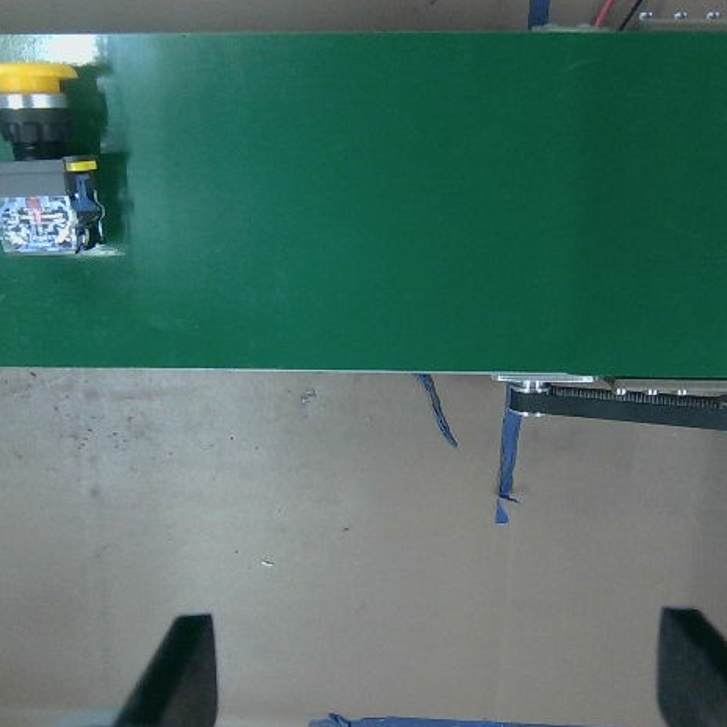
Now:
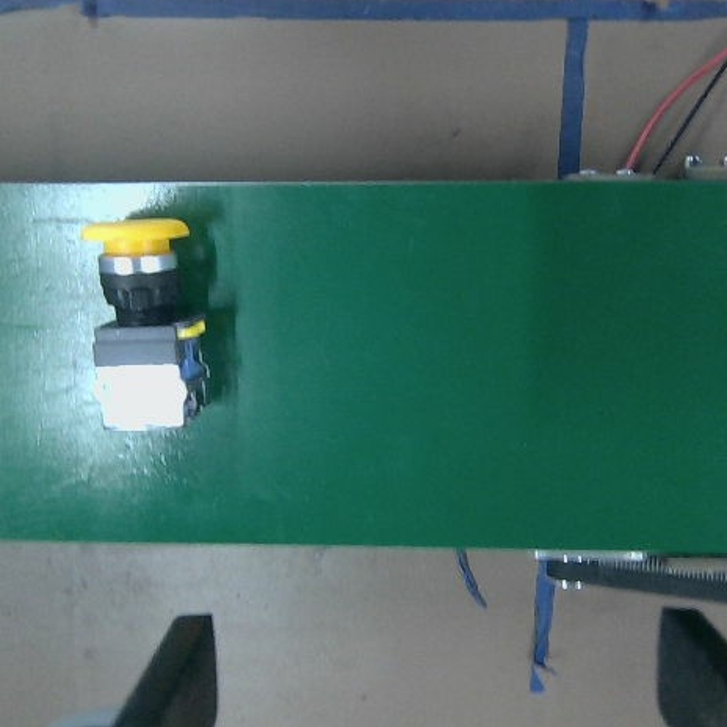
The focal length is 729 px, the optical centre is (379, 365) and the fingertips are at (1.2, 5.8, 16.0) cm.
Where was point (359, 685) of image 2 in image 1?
[342, 518]
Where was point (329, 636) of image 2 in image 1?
[315, 475]
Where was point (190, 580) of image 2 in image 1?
[187, 424]
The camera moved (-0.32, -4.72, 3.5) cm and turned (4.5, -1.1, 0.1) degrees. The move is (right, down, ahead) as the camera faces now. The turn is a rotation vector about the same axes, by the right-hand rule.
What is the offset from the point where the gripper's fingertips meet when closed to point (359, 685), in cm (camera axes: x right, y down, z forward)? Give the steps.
Same point in image 1: (342, 518)
Lens distortion: small
Without the rotation = (342, 518) rotated by (-4.5, 1.1, -0.1) degrees = (356, 579)
Disparity in y = 579 - 685 = -106 px
Pixels from centre = 579 - 365 = 214 px
Depth = (focal length * move down - pixels from centre * move ahead) / disparity = (729 * (-4.72) - 214 * 3.5) / (-106) = (-3440.88 - 749) / (-106) = -4189.88 / (-106) = 39.5 cm
Right of the camera = (x - centre x) * depth / focal length = (359 - 379) * 39.5 / 729 = -1.1 cm
Down from the camera = (y - centre y) * depth / focal length = (685 - 365) * 39.5 / 729 = 17.3 cm
Offset = (right, down, depth) - fingertips = (-1.1, 17.3, 39.5) - (1.2, 5.8, 16.0) = (-2.3, 11.5, 23.5) cm
If I closed now, would that point be between the fingertips? no
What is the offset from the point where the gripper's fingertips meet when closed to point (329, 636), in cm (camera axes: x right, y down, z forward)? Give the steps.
Same point in image 1: (315, 475)
Lens distortion: small
Without the rotation = (315, 475) rotated by (-4.5, 1.1, -0.1) degrees = (328, 534)
Disparity in y = 534 - 636 = -102 px
Pixels from centre = 534 - 365 = 169 px
Depth = (focal length * move down - pixels from centre * move ahead) / disparity = (729 * (-4.72) - 169 * 3.5) / (-102) = (-3440.88 - 591.5) / (-102) = -4032.38 / (-102) = 39.5 cm
Right of the camera = (x - centre x) * depth / focal length = (329 - 379) * 39.5 / 729 = -2.7 cm
Down from the camera = (y - centre y) * depth / focal length = (636 - 365) * 39.5 / 729 = 14.7 cm
Offset = (right, down, depth) - fingertips = (-2.7, 14.7, 39.5) - (1.2, 5.8, 16.0) = (-3.9, 8.9, 23.5) cm
If I closed now, would that point be between the fingertips? no
